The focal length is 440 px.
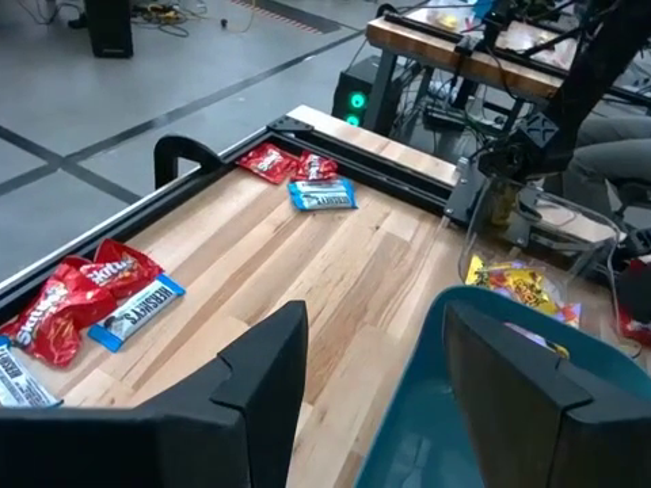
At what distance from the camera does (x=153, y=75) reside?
3032 mm

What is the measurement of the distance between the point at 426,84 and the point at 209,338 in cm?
261.8

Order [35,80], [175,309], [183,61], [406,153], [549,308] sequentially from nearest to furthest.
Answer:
1. [175,309]
2. [549,308]
3. [406,153]
4. [35,80]
5. [183,61]

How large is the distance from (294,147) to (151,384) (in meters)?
0.451

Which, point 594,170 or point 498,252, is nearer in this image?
point 498,252

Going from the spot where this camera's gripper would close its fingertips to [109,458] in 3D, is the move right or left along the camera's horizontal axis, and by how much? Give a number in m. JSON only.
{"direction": "left", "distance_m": 0.031}

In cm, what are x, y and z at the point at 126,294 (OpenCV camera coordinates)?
(-19.6, 5.0, 43.9)

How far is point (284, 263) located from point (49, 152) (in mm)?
2097

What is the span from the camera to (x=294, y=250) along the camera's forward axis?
54.8cm

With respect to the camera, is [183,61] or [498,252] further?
[183,61]

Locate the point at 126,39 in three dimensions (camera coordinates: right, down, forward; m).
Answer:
(-1.384, -1.426, 3.103)

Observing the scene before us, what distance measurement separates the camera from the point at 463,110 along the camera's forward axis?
268.4cm

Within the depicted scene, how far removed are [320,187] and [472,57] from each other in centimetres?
118.4

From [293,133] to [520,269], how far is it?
42.3 cm

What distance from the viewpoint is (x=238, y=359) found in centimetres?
7.3

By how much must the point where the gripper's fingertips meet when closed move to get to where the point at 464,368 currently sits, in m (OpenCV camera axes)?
(0.015, 0.006, -0.018)

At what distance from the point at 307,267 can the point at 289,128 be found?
0.323 m

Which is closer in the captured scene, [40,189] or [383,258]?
[383,258]

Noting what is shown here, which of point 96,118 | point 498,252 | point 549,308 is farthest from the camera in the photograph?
point 96,118

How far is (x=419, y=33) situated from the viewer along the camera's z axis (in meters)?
1.656

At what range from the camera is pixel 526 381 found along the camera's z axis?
0.221 ft

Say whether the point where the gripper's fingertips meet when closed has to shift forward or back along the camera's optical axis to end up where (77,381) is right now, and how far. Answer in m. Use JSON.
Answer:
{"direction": "forward", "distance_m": 0.262}

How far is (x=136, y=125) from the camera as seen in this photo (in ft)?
8.137

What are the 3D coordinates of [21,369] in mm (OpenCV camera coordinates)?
(-242, 100, 353)

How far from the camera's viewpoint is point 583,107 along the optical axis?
0.511 metres

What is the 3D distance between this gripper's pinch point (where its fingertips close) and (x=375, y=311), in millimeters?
392

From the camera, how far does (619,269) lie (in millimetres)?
601
